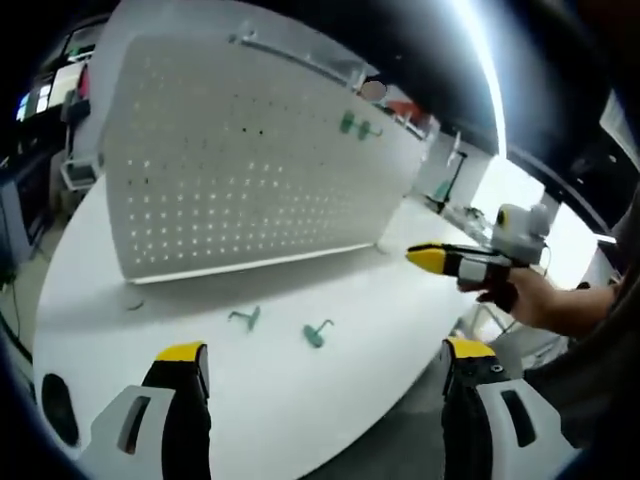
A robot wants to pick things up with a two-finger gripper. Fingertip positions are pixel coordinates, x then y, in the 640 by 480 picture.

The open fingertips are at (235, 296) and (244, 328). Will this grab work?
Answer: No

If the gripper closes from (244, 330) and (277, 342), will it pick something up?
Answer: No

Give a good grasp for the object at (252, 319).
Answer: [[244, 312], [263, 321]]

